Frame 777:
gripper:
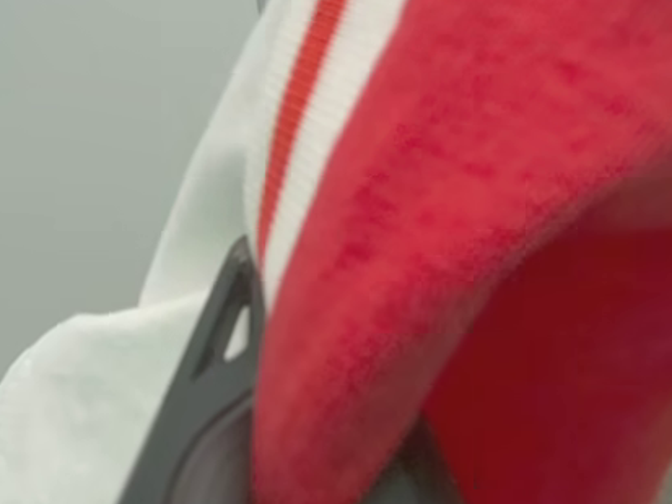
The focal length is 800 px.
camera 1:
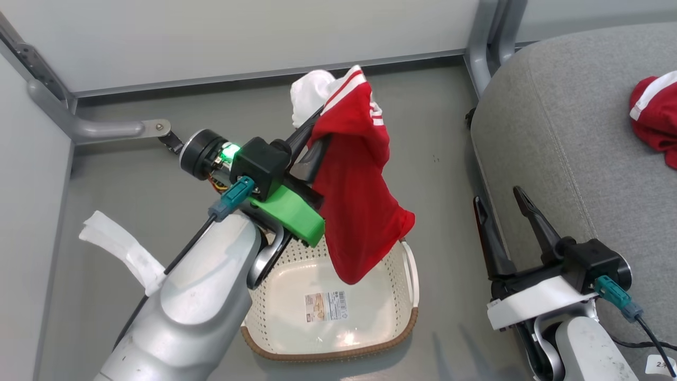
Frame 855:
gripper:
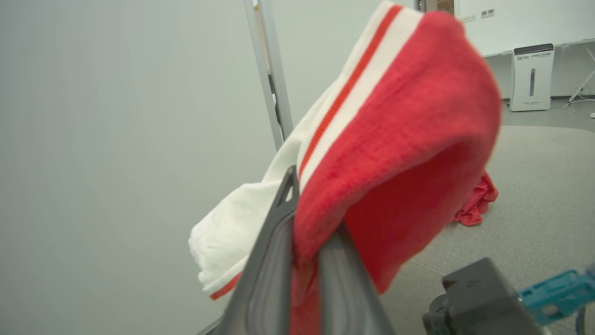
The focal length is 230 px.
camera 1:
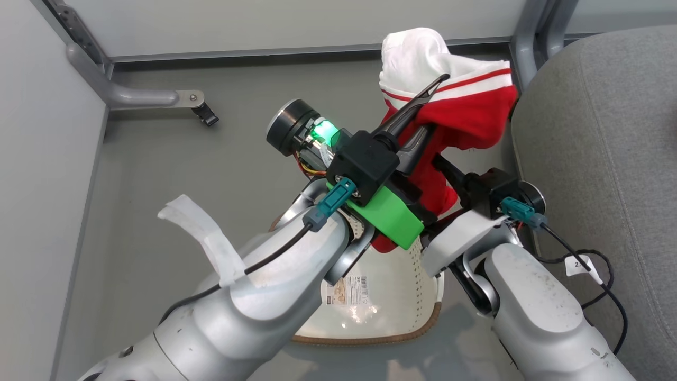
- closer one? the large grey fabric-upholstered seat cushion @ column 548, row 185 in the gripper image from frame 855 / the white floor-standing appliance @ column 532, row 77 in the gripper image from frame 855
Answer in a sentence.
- The large grey fabric-upholstered seat cushion is closer to the camera.
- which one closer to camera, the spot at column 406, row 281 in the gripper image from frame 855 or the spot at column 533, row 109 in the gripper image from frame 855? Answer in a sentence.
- It's the spot at column 406, row 281 in the gripper image from frame 855.
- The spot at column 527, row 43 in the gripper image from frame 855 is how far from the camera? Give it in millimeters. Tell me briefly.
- 2555 millimeters.
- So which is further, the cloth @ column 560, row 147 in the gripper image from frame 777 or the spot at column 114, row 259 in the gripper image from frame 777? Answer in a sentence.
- The spot at column 114, row 259 in the gripper image from frame 777 is deeper.
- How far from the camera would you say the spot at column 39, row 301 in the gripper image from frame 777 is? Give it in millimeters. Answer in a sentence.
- The camera is 631 millimeters from the spot at column 39, row 301 in the gripper image from frame 777.
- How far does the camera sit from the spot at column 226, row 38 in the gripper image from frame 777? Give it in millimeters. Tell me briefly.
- Around 686 millimeters.
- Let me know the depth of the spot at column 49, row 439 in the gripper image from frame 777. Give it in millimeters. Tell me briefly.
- 126 millimeters, roughly.
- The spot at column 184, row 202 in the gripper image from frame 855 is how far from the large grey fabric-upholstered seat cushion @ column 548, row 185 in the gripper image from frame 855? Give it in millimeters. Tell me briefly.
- About 886 millimeters apart.
